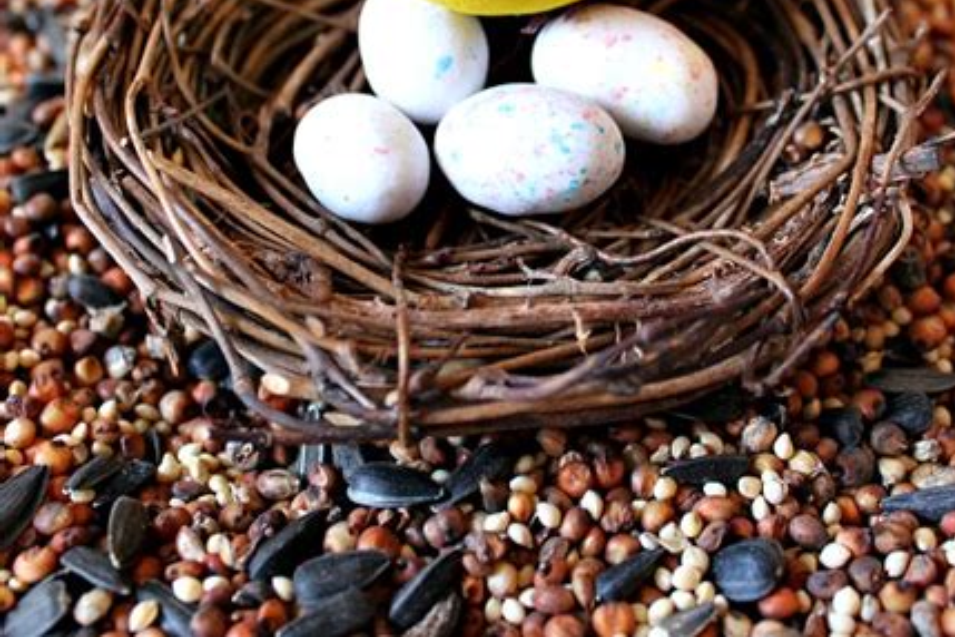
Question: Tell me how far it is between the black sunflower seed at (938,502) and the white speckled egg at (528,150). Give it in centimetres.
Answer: 5.8 cm

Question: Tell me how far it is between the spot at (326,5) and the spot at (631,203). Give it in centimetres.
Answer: 4.7 cm

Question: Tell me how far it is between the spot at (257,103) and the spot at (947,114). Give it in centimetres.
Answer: 8.5 cm

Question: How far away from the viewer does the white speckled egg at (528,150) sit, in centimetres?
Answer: 24.4 cm

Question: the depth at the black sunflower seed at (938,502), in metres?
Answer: 0.237 m

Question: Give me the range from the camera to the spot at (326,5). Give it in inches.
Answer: 10.9 in

